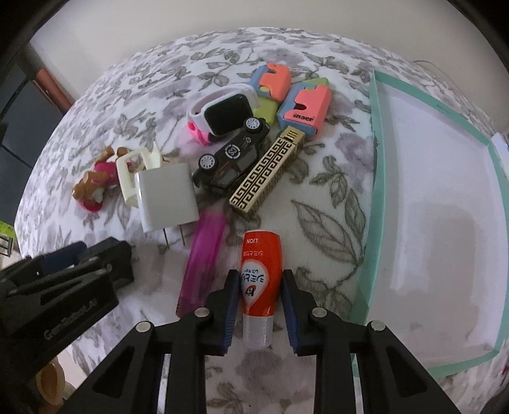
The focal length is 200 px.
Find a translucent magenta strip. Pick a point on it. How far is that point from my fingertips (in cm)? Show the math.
Where the fingertips would meet: pixel (259, 277), depth ≈ 12.9 cm
Translucent magenta strip: pixel (203, 254), depth ≈ 12.8 cm
Forward = object depth - fingertip depth = 12.8 - 12.9 = -0.1 cm
Right of the fingertips ≈ -3.8 cm
Down from the fingertips ≈ -1.6 cm
Straight-line distance = √(forward² + right² + down²) = √((-0.1)² + (-3.8)² + (-1.6)²) = 4.1 cm
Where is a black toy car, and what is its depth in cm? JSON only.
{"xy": [235, 156], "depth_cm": 12.7}
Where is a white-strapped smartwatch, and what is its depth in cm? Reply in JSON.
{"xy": [222, 111], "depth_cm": 13.1}
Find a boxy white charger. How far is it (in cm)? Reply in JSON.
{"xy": [165, 197], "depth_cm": 11.7}
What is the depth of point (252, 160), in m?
0.13
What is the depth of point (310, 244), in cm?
13.0
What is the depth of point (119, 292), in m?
0.13
